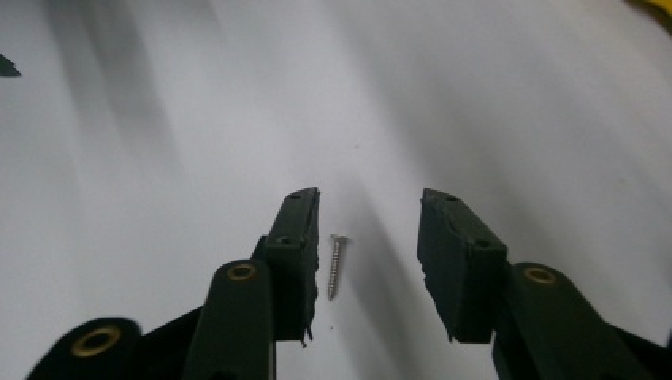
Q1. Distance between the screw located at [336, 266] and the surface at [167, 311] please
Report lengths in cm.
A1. approx. 6.9cm

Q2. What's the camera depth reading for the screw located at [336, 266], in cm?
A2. approx. 13.3cm

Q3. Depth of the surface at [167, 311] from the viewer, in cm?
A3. approx. 13.4cm

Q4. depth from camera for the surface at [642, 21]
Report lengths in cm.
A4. approx. 15.2cm

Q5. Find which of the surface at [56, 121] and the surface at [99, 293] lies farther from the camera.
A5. the surface at [56, 121]

